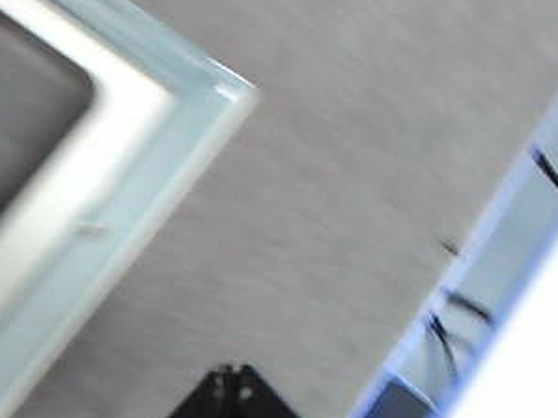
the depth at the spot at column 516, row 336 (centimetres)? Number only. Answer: 37.1
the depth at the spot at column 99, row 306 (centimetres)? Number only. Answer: 33.2
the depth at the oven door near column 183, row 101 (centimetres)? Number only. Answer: 32.3
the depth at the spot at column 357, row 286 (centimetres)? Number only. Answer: 36.0
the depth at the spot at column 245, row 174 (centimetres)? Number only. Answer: 36.5
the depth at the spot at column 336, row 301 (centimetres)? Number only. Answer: 35.6
